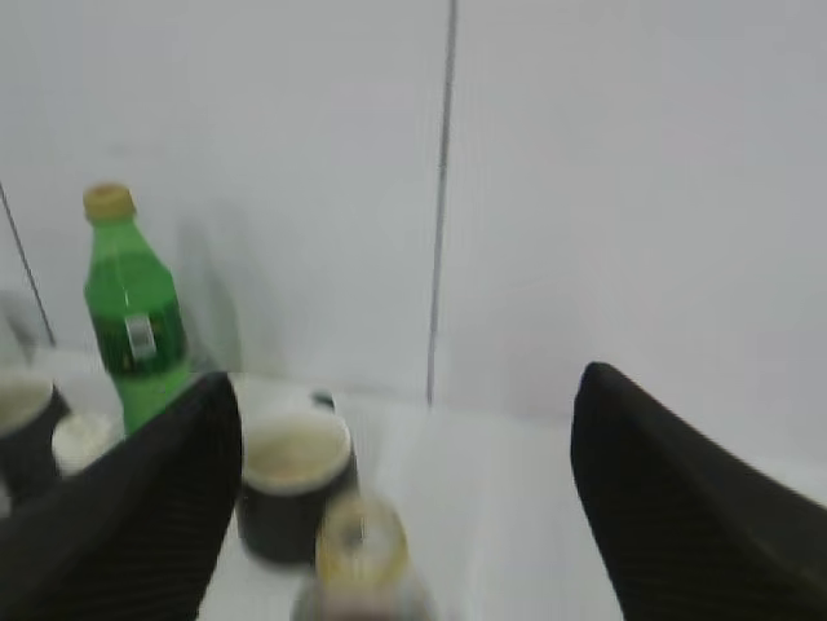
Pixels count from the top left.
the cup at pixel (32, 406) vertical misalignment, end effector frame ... 7.6 inches down
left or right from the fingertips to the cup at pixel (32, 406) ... Left
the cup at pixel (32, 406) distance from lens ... 17.9 inches
